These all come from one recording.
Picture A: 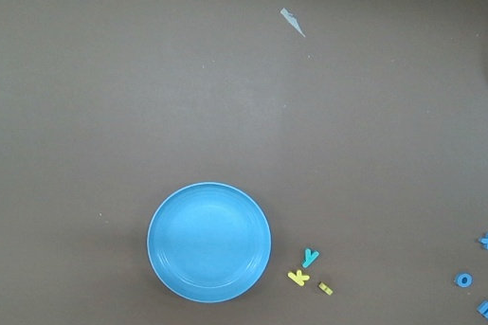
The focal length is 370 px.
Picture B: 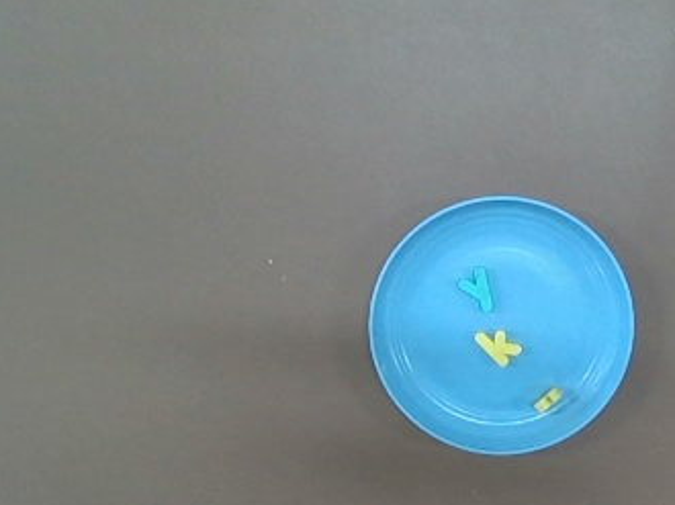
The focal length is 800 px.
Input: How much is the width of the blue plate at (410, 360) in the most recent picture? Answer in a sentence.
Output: The breadth of the blue plate at (410, 360) in the most recent picture is about 7.8 inches.
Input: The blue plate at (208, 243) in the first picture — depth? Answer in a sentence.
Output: The depth of the blue plate at (208, 243) in the first picture is 23.9 inches.
